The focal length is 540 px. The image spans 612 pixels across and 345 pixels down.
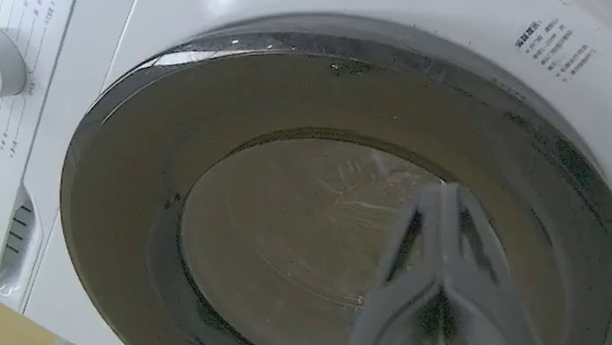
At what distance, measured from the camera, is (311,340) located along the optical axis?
23.42 inches

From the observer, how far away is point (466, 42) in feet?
1.114

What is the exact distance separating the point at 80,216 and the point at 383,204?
251 millimetres

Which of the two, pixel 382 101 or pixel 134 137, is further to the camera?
pixel 134 137

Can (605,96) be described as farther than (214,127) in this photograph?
No

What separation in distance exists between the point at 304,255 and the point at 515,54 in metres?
0.298

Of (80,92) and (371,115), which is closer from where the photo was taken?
(371,115)

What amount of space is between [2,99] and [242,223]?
21.9 centimetres

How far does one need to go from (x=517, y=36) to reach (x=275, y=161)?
0.231 meters

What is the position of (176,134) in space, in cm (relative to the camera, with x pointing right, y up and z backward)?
(-9.3, 2.9, -43.4)

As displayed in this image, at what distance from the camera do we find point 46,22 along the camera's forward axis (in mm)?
449

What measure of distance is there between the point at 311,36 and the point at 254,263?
0.921 ft

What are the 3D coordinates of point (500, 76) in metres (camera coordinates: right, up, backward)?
(0.121, 0.061, -0.321)

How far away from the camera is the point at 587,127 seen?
342 mm

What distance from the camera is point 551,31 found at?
31.6 cm

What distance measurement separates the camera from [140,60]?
436 mm

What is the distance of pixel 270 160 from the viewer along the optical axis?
0.475 meters

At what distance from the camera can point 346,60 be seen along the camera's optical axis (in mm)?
334

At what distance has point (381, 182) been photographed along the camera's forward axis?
0.462 metres

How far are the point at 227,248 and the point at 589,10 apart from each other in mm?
384

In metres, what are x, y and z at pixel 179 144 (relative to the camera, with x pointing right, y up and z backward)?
(-0.093, 0.022, -0.443)
